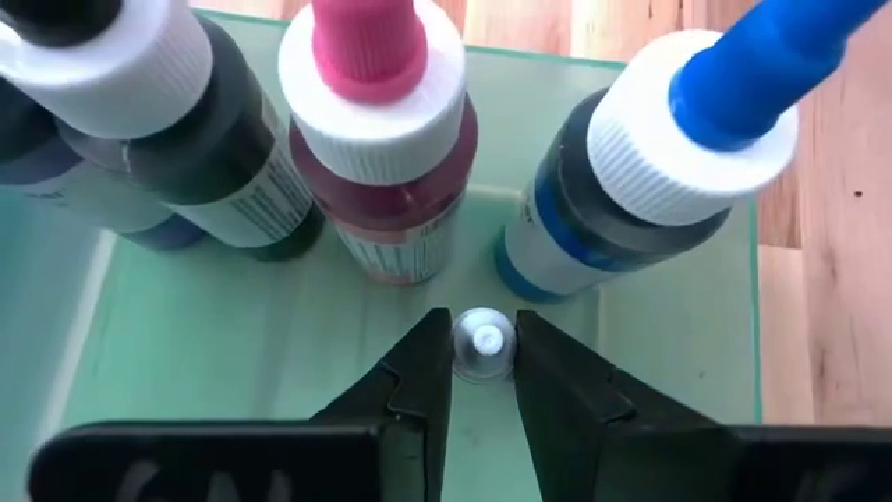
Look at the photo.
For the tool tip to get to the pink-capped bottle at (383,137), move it 0.019 m left, 0.049 m up and 0.033 m back.
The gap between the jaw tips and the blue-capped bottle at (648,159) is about 0.059 m.
